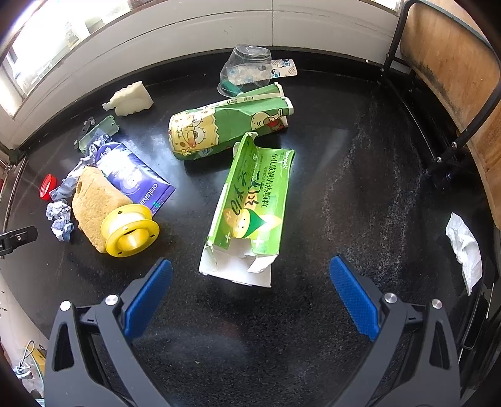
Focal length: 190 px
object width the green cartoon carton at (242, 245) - 0.05 meters.
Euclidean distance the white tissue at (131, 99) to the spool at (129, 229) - 0.22 meters.
